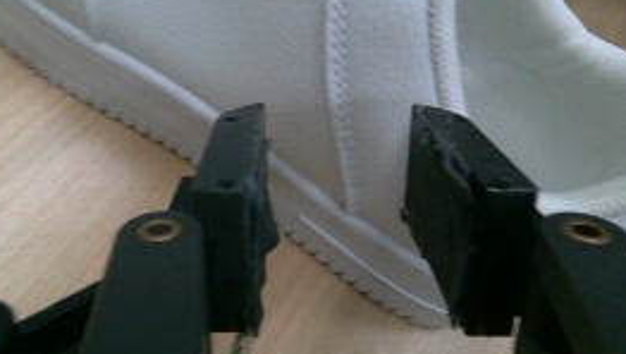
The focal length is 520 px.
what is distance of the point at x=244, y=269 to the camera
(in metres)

Somewhere near 0.078 metres.

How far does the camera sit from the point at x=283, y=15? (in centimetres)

That's 11.3 centimetres.

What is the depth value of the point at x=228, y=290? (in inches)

About 3.1 inches.

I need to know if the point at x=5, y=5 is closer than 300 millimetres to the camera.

Yes.

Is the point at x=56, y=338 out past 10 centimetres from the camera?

No.

